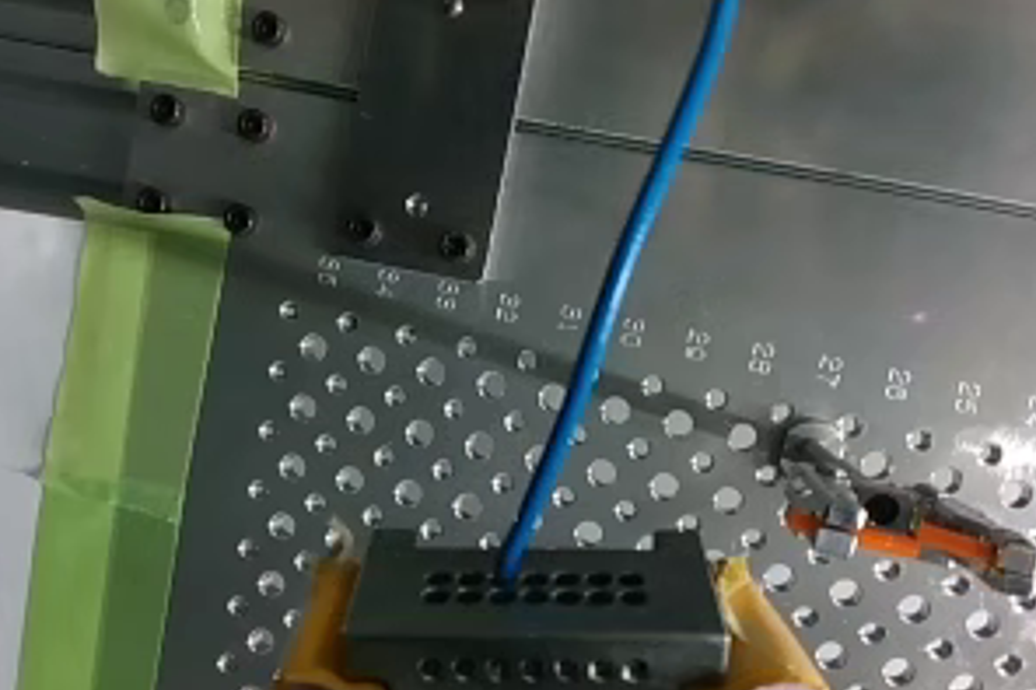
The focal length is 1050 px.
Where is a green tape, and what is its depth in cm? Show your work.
Position in the image: (152, 267)
Edge pixels: (41, 513), (176, 533)
Apparent size = √((176 − 41)² + (533 − 513)²) = 136 px
Actual size ≈ 4.9 cm
Depth = focal length × actual size / apparent size = 1050 × 4.9 / 136 = 37.8 cm
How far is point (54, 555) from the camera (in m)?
0.362
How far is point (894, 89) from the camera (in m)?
0.308
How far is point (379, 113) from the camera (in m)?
0.328
